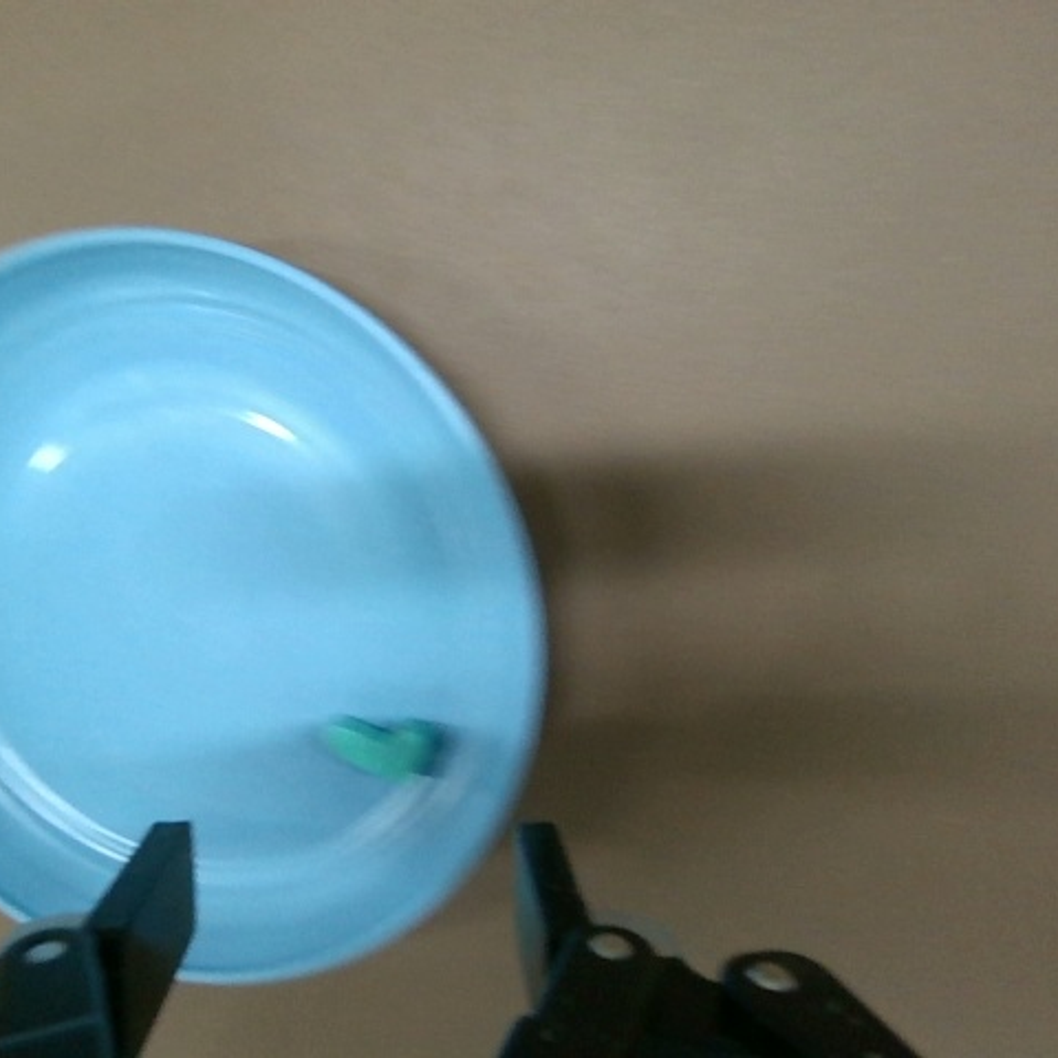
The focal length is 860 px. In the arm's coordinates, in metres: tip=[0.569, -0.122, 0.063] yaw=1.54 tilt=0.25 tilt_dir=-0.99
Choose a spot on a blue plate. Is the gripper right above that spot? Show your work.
Blue plate: at (157, 516)
Where the gripper would land: (413, 725)
Offset right in the image: about -0.072 m
Offset up in the image: about 0.053 m
Image right, in the arm's axes = (cos(yaw), sin(yaw)) = (cos(1.54), sin(1.54)) = (0.031, 1.000)
Image up, in the arm's axes = (-sin(yaw), cos(yaw)) = (-1.000, 0.031)
Move = offset right * image right + offset up * image up = -0.072 * (0.031, 1.000) + 0.053 * (-1.000, 0.031) = (-0.055, -0.070) m
New position = tip + move = (0.569, -0.122) + (-0.055, -0.070) = (0.514, -0.192) m
Distance to move = sqrt((-0.055)^2 + (-0.070)^2) = 0.089 m
Lined up (within 0.02 m)? 0.089 >= 0.02, so no
